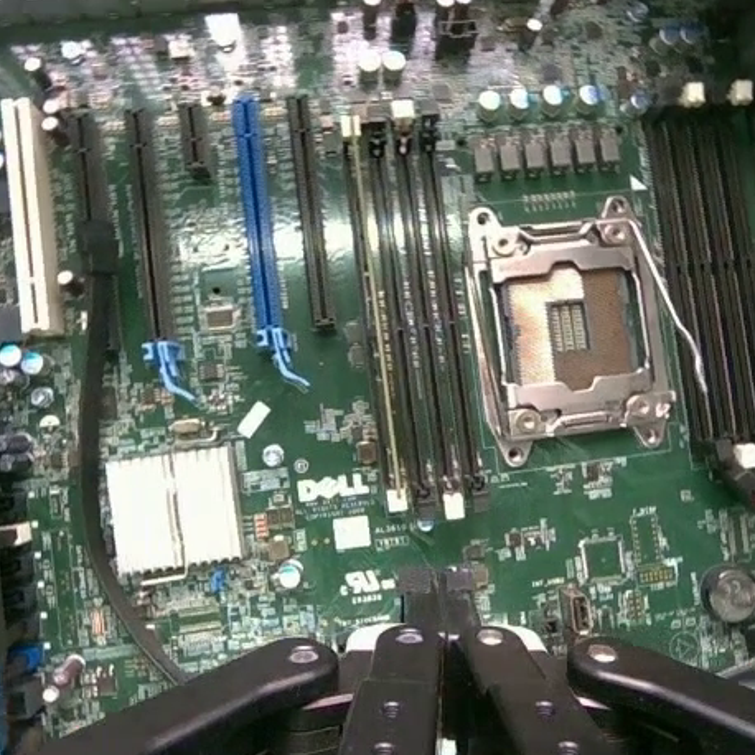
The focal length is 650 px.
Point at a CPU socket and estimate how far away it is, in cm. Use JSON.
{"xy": [561, 292], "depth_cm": 25.8}
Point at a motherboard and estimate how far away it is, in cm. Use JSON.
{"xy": [447, 315], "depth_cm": 25.4}
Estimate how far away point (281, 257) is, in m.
0.252
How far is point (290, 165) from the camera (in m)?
0.255
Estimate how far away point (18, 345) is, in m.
0.241
